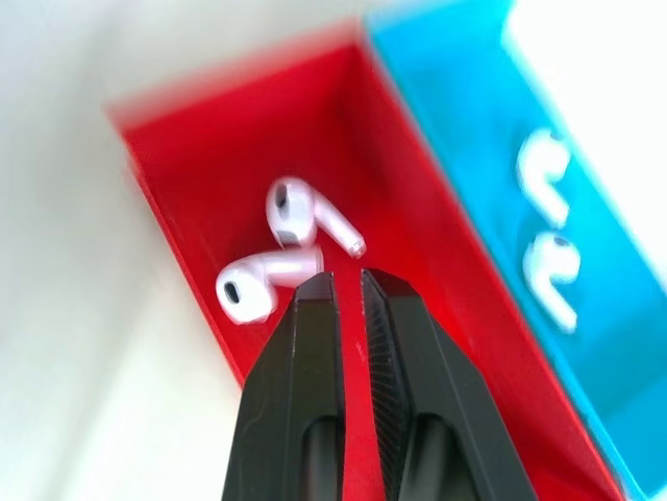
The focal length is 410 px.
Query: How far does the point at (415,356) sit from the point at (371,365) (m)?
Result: approximately 0.022 m
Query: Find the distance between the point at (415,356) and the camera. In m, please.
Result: approximately 0.063 m
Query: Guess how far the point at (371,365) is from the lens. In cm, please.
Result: approximately 8.3 cm
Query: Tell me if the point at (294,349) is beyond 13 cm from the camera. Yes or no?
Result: no
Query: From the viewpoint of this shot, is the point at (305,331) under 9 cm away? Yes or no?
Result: yes
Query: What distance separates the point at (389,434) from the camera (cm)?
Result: approximately 6.6 cm
